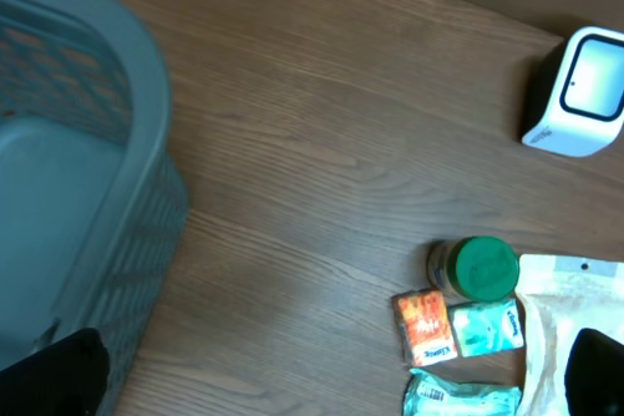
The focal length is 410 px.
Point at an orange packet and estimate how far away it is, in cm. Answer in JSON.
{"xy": [421, 314], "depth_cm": 43.9}
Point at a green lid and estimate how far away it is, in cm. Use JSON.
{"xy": [482, 267], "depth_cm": 39.7}
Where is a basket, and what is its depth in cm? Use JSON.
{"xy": [51, 198], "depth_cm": 43.2}
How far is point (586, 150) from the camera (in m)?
0.479
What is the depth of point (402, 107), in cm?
50.3
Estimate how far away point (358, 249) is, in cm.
47.7
